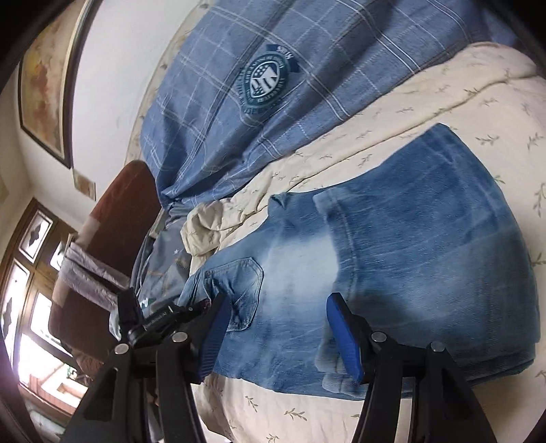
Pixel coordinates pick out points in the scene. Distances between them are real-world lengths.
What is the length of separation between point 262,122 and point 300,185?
0.160 metres

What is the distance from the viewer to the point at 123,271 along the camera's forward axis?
72.7 cm

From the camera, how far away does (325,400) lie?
13.1 centimetres

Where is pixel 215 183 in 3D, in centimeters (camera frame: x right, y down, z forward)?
(-16.1, -14.8, 52.2)

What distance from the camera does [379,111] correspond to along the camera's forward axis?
0.239 m

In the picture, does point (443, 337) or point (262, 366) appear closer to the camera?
point (443, 337)

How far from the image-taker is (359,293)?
140 mm

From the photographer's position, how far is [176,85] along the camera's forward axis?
1.262 feet

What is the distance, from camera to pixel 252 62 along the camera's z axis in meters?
0.308

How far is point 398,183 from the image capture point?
0.141 metres

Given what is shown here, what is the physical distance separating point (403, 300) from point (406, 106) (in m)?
0.245

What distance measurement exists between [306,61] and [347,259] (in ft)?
1.112

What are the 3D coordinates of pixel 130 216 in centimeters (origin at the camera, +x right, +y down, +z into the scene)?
(-70.3, -11.2, 82.6)

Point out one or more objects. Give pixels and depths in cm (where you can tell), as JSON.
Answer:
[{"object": "brown headboard", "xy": [113, 218], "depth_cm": 75.8}, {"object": "cream sheet", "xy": [461, 99]}, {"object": "back pocket", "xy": [246, 290], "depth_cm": 25.5}]

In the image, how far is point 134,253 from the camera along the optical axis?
79.7 cm

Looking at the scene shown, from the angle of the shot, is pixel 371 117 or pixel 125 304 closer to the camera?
pixel 125 304

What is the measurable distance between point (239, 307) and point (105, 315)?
80.4 cm

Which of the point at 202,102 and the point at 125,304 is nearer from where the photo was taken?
the point at 125,304
